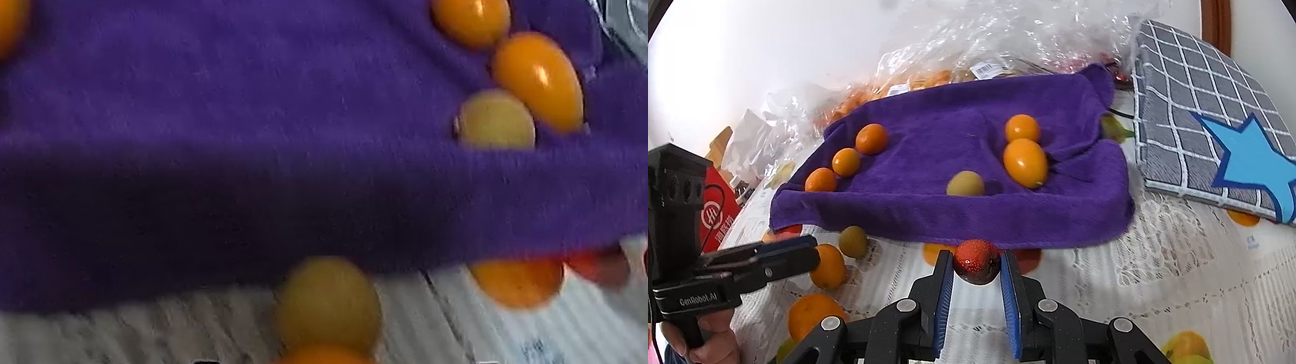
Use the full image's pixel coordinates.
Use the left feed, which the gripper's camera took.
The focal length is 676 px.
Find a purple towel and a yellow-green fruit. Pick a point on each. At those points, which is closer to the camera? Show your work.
Purple towel: pixel (181, 104), depth ≈ 18.5 cm
Yellow-green fruit: pixel (326, 306), depth ≈ 14.2 cm
Compare the depths: 14.2 < 18.5
Closer: yellow-green fruit
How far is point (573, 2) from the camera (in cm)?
30.6
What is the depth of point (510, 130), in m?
0.211
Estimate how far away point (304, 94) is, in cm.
21.2
